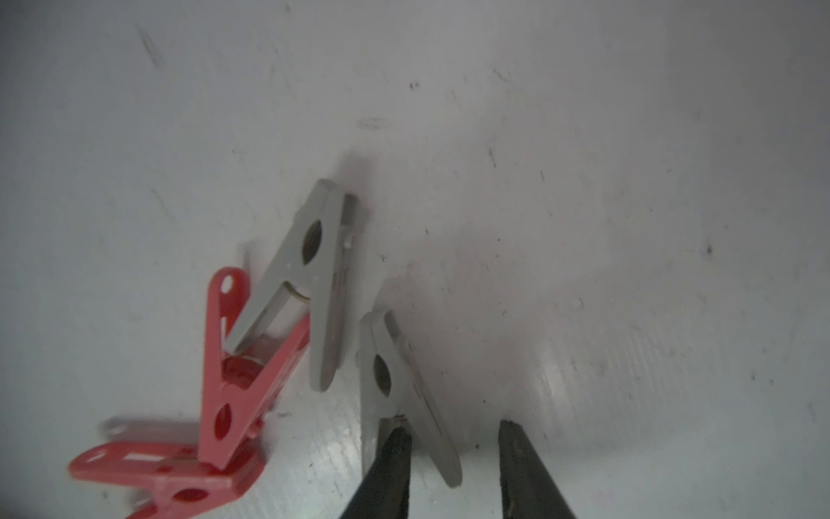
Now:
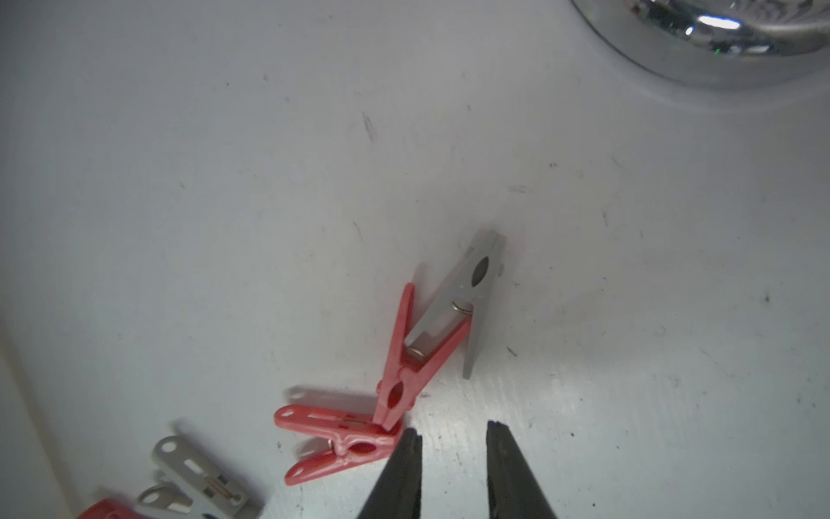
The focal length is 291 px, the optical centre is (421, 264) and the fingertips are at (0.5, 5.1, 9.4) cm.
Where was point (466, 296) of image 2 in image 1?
[298, 279]
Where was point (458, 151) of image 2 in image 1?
[278, 75]
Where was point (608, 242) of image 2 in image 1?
[498, 189]
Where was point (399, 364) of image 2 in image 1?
[221, 381]
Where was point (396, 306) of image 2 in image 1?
[205, 301]
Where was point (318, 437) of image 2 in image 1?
[130, 487]
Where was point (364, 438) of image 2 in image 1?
[190, 482]
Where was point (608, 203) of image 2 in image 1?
[493, 136]
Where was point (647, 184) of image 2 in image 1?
[544, 103]
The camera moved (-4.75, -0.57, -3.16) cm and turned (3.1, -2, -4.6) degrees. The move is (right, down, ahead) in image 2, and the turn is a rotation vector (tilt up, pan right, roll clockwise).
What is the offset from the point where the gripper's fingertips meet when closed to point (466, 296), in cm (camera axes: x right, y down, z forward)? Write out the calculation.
Match in image 1: (298, 279)
Lens distortion: small
Without the rotation = (298, 279) rotated by (-3.1, 2, 4.6) degrees = (308, 285)
Disparity in x = 308 - 466 = -158 px
Pixels from centre = 308 - 421 = -113 px
Depth = (focal length * move right - pixels from centre * move ahead) / disparity = (291 * (-4.75) - (-113) * (-3.16)) / (-158) = (-1382.25 - 357.08) / (-158) = -1739.33 / (-158) = 11.0 cm
Right of the camera = (x - centre x) * depth / focal length = (466 - 421) * 11.0 / 291 = 1.7 cm
Down from the camera = (y - centre y) * depth / focal length = (296 - 264) * 11.0 / 291 = 1.2 cm
From the fingertips = (right, down, depth) - fingertips = (1.7, 1.2, 11.0) - (0.5, 5.1, 9.4) = (1.2, -3.9, 1.6) cm
If I closed now, would that point be between the fingertips? no
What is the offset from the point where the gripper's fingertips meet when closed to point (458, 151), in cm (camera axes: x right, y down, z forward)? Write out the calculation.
Match in image 1: (278, 75)
Lens distortion: small
Without the rotation = (278, 75) rotated by (-3.1, 2, 4.6) degrees = (309, 89)
Disparity in x = 309 - 458 = -149 px
Pixels from centre = 309 - 421 = -112 px
Depth = (focal length * move right - pixels from centre * move ahead) / disparity = (291 * (-4.75) - (-112) * (-3.16)) / (-149) = (-1382.25 - 353.92) / (-149) = -1736.17 / (-149) = 11.7 cm
Right of the camera: about 1.5 cm
Down from the camera: about -4.2 cm
From the fingertips = (right, down, depth) - fingertips = (1.5, -4.2, 11.7) - (0.5, 5.1, 9.4) = (1.0, -9.3, 2.3) cm
If I closed now, would that point be between the fingertips? no
